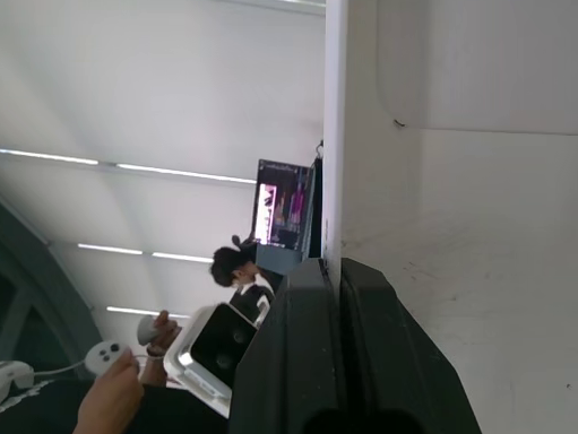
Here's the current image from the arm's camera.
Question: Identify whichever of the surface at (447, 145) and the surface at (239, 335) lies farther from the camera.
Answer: For the surface at (447, 145) versus the surface at (239, 335), the deeper object is the surface at (239, 335).

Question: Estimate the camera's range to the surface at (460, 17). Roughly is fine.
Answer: The camera depth at the surface at (460, 17) is 13 cm.

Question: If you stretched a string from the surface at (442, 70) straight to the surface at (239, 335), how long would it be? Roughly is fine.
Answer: In the real scene, the surface at (442, 70) and the surface at (239, 335) are separated by 18 cm, point to point.

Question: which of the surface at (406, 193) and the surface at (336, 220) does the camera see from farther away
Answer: Comparing the surface at (336, 220) and the surface at (406, 193), the more distant object is the surface at (406, 193).

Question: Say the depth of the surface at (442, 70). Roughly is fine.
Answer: Looking through the camera, the surface at (442, 70) is about 13 cm away.

